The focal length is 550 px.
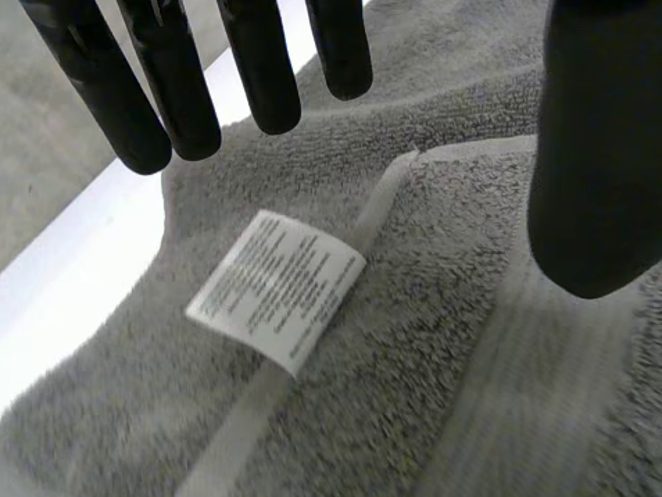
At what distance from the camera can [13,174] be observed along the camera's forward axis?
0.528 meters

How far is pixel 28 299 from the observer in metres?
0.429

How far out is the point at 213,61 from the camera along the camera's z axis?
0.658 meters

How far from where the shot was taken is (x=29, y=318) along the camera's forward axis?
0.397 m

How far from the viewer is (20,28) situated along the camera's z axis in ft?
1.702

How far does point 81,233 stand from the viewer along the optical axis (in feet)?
1.542

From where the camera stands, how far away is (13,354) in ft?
1.215

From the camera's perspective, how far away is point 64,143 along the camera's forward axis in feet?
1.825

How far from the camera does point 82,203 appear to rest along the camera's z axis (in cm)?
53.9
